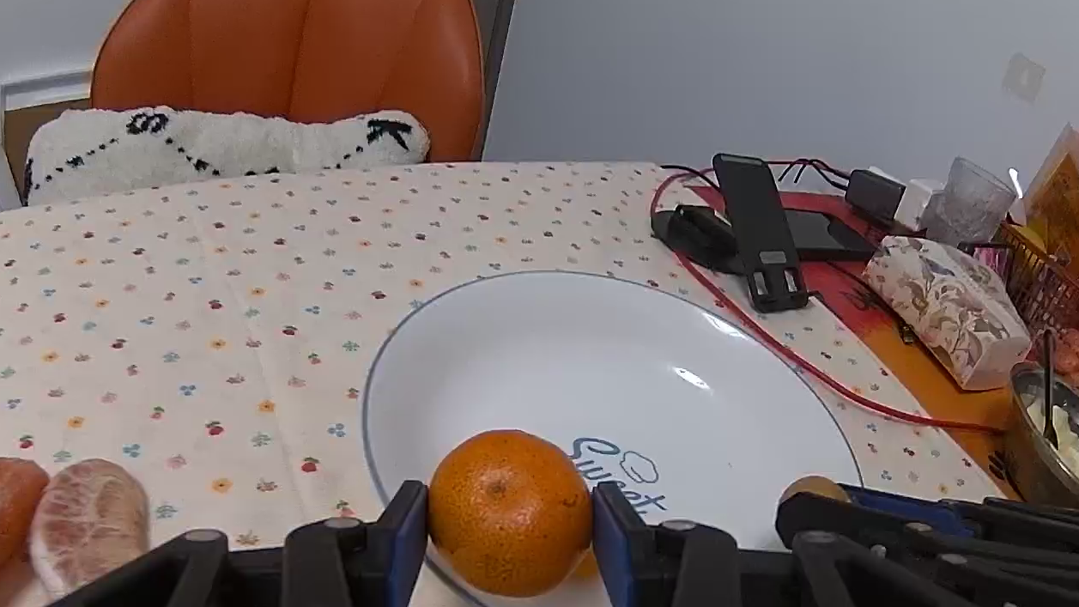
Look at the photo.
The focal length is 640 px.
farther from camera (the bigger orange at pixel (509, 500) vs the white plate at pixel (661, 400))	The white plate
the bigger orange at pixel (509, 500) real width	0.037 metres
